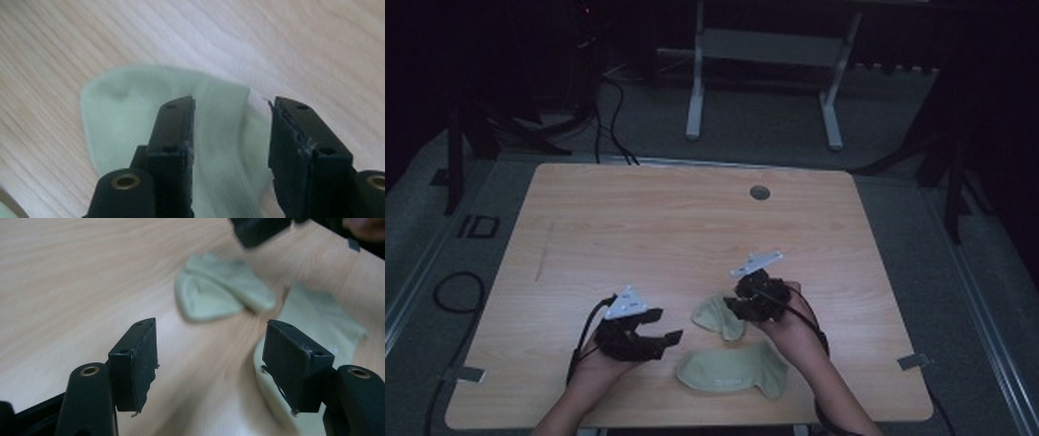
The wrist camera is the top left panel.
### If you measured from the camera, how much farther would the spot at (214, 15) be than the spot at (111, 149)?
About 26 millimeters

### If you measured from the camera, how much farther would the spot at (210, 204) be than the spot at (172, 146)?
About 62 millimeters

### The small folded sock at (124, 103) is how far from the camera?
About 168 millimeters

### Give the depth of the spot at (238, 109) relative to the camera.
About 165 millimeters

### How far is it from the small folded sock at (124, 103) over to the spot at (214, 15)?
About 67 millimeters

### How far does the spot at (308, 83) lie from the point of view of this shot?
About 173 millimeters

### What's the z-distance of the spot at (226, 74) from the camera?
About 174 millimeters

